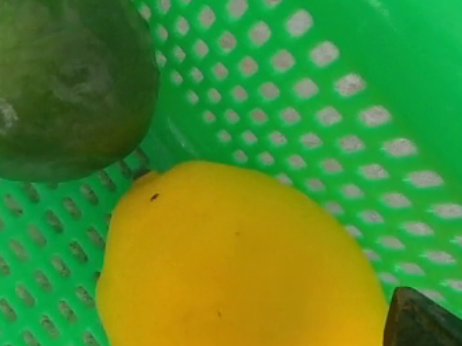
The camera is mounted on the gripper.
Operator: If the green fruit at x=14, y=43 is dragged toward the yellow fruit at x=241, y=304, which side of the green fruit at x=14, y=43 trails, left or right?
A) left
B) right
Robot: A
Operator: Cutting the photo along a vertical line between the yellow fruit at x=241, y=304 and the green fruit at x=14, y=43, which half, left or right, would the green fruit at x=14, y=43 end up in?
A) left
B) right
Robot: A
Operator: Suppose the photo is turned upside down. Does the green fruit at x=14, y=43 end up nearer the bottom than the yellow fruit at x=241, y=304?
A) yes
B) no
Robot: A
